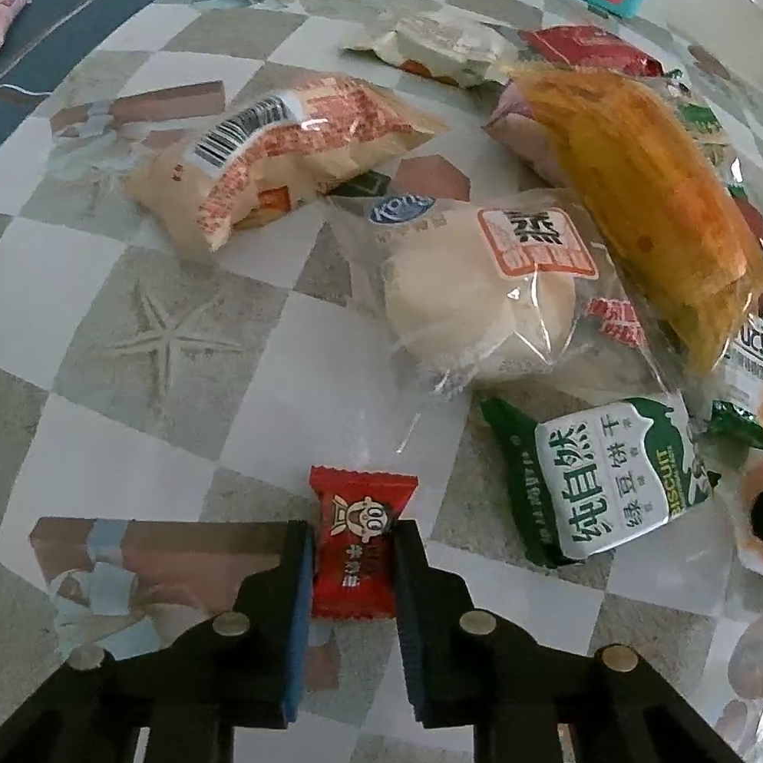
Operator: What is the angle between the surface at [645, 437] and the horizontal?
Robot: around 6°
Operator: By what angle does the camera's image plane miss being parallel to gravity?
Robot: around 70°
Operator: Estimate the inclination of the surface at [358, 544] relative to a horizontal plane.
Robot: around 4°
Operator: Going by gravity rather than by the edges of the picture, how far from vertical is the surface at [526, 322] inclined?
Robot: around 48°
